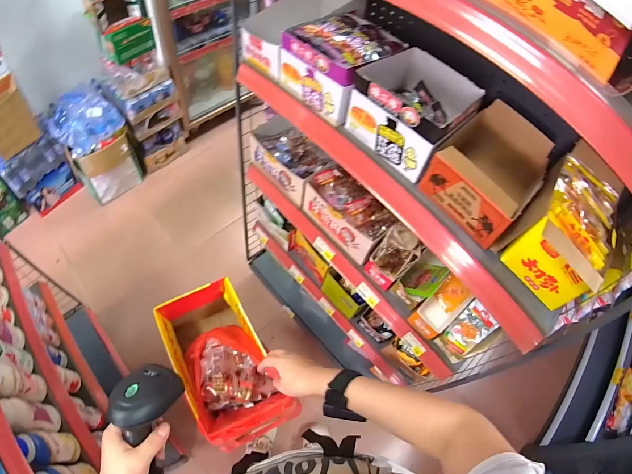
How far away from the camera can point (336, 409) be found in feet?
1.439

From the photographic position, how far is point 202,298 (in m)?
0.821

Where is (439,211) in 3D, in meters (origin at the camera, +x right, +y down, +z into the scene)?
(0.187, -0.038, 0.503)

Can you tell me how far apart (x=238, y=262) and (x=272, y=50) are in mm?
1041

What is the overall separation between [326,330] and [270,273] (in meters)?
0.321

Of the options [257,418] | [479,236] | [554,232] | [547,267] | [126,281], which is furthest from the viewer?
[126,281]

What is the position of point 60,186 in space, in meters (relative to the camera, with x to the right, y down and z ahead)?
(-1.317, -0.269, 1.441)

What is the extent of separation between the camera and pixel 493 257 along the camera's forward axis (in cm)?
47.4

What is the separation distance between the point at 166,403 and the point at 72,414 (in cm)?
44.4

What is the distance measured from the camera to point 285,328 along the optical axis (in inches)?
54.37

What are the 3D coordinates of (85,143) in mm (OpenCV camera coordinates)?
(-1006, -422, 1252)

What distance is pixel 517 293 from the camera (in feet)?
1.473

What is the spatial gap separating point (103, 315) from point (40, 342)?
0.731 meters

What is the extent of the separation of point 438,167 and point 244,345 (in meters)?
0.614

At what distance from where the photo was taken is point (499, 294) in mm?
460

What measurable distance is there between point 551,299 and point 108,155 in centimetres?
169.7

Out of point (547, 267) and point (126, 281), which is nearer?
point (547, 267)

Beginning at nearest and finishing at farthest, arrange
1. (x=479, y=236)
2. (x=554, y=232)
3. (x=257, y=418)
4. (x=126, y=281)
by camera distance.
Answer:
(x=554, y=232)
(x=479, y=236)
(x=257, y=418)
(x=126, y=281)

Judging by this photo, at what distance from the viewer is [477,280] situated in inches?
18.83

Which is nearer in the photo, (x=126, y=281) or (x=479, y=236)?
(x=479, y=236)

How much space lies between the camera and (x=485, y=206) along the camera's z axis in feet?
1.420

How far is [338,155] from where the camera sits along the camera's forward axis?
0.595 meters

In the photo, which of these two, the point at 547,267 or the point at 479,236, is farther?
the point at 479,236
